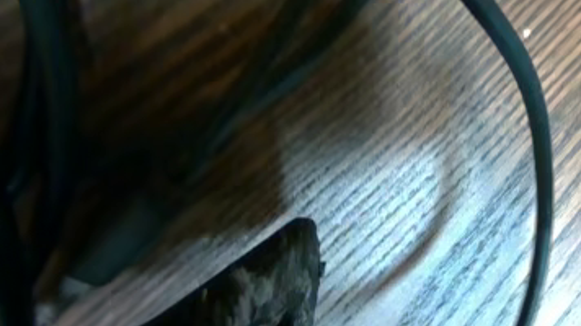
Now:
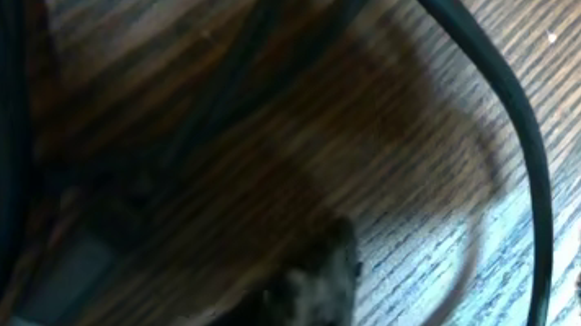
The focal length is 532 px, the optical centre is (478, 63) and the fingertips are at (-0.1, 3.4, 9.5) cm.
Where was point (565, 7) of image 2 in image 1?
[538, 5]
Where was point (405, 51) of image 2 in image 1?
[401, 40]
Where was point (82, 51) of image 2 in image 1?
[112, 44]
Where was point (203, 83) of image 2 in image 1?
[220, 72]
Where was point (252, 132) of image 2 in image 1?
[264, 116]
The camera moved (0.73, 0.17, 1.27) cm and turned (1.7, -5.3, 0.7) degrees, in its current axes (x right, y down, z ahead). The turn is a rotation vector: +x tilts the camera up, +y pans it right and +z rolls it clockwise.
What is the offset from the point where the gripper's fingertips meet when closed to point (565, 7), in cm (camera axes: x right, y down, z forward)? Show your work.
Match in image 1: (538, 5)
Lens distortion: small
With the camera's turn undone = (538, 5) rotated by (-1.7, 5.3, -0.7) degrees = (588, 19)
Disparity in x = 588 - 565 = 23 px
Pixels from centre = 588 - 478 = 110 px
Depth = (focal length · move right - pixels from centre · move ahead) / disparity = (532 · 0.73 - 110 · 1.27) / 23 = (388.36 - 139.7) / 23 = 248.66 / 23 = 10.8 cm
Right of the camera = (x - centre x) · depth / focal length = (565 - 478) · 10.8 / 532 = 1.8 cm
Down from the camera = (y - centre y) · depth / focal length = (7 - 63) · 10.8 / 532 = -1.1 cm
Offset = (right, down, depth) - fingertips = (1.8, -1.1, 10.8) - (-0.1, 3.4, 9.5) = (1.9, -4.5, 1.3) cm
Would closing now pinch that exact spot? no
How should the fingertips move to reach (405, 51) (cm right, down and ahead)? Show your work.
Match in image 1: (401, 40)
Lens distortion: small
With the camera's turn undone = (401, 40) rotated by (-1.7, 5.3, -0.7) degrees = (451, 57)
Disparity in x = 451 - 405 = 46 px
Pixels from centre = 451 - 478 = -27 px
Depth = (focal length · move right - pixels from centre · move ahead) / disparity = (532 · 0.73 - (-27) · 1.27) / 46 = (388.36 - (-34.29)) / 46 = 422.65 / 46 = 9.2 cm
Right of the camera = (x - centre x) · depth / focal length = (405 - 478) · 9.2 / 532 = -1.3 cm
Down from the camera = (y - centre y) · depth / focal length = (51 - 63) · 9.2 / 532 = -0.2 cm
Offset = (right, down, depth) - fingertips = (-1.3, -0.2, 9.2) - (-0.1, 3.4, 9.5) = (-1.2, -3.6, -0.3) cm
Would closing now pinch that exact spot? no
